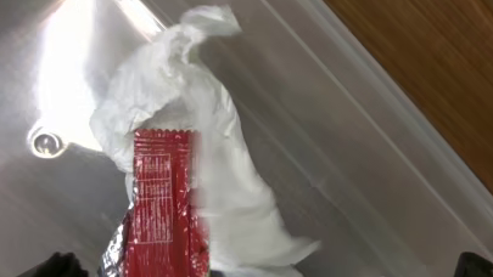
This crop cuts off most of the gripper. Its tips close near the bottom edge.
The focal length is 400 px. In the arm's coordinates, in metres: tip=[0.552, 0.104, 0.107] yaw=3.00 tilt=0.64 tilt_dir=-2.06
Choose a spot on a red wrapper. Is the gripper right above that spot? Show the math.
Red wrapper: pixel (171, 243)
Spot straight below the gripper: (224, 237)
Gap right in the image: about -0.023 m
Gap up in the image: about -0.001 m
Image right, in the arm's axes = (cos(yaw), sin(yaw)) = (cos(3.00), sin(3.00)) = (-0.990, 0.141)
Image up, in the arm's axes = (-sin(yaw), cos(yaw)) = (-0.141, -0.990)
Move = gap right * image right + gap up * image up = -0.023 * (-0.990, 0.141) + (-0.001) * (-0.141, -0.990) = (0.023, -0.002) m
Target = tip + move = (0.552, 0.104) + (0.023, -0.002) = (0.575, 0.102) m
Length of the move = sqrt(0.023^2 + (-0.002)^2) = 0.023 m
Lined up (within 0.02 m)? 0.023 >= 0.02, so no
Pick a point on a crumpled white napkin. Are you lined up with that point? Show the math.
Crumpled white napkin: pixel (205, 146)
Spot straight below the gripper: (224, 237)
Gap right in the image: about -0.011 m
Gap up in the image: about 0.039 m
Image right, in the arm's axes = (cos(yaw), sin(yaw)) = (cos(3.00), sin(3.00)) = (-0.990, 0.141)
Image up, in the arm's axes = (-sin(yaw), cos(yaw)) = (-0.141, -0.990)
Move = gap right * image right + gap up * image up = -0.011 * (-0.990, 0.141) + 0.039 * (-0.141, -0.990) = (0.005, -0.040) m
Target = tip + move = (0.552, 0.104) + (0.005, -0.040) = (0.557, 0.064) m
Length of the move = sqrt(0.005^2 + (-0.040)^2) = 0.040 m
Lined up (within 0.02 m)? 0.040 >= 0.02, so no
